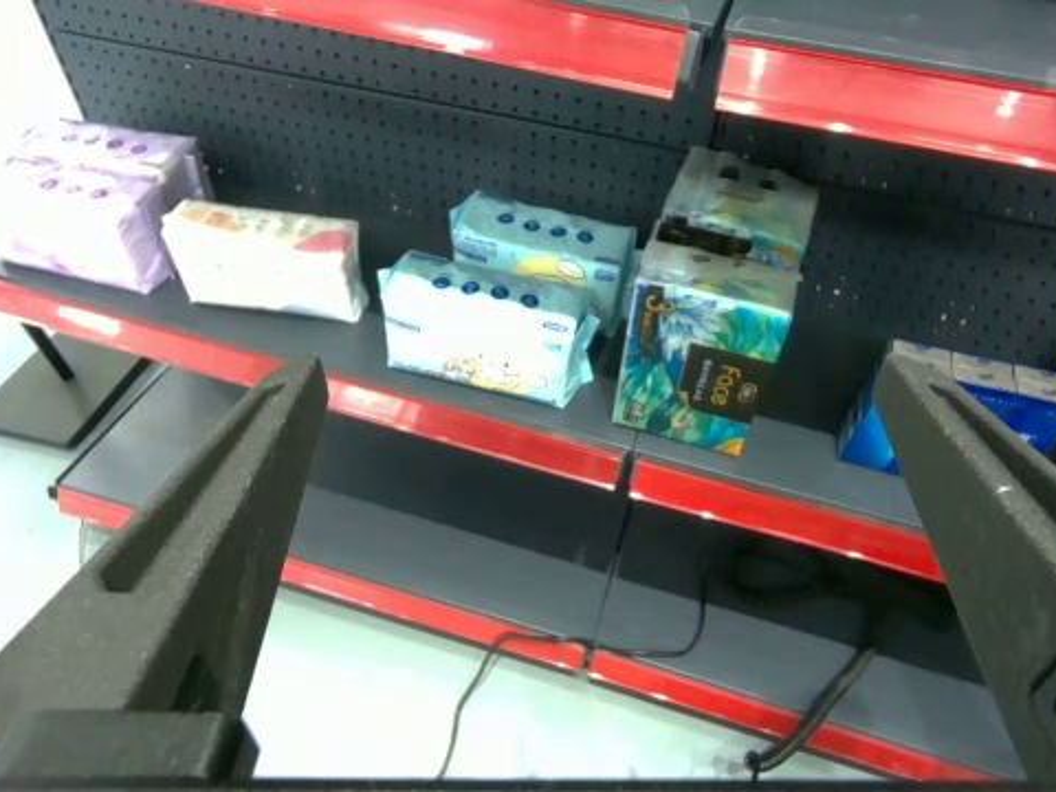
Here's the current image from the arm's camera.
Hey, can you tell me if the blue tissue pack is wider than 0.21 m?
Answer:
no
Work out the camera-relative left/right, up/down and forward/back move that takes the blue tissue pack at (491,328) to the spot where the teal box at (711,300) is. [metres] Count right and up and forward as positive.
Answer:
[+0.190, +0.011, -0.110]
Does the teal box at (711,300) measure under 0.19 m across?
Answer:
yes
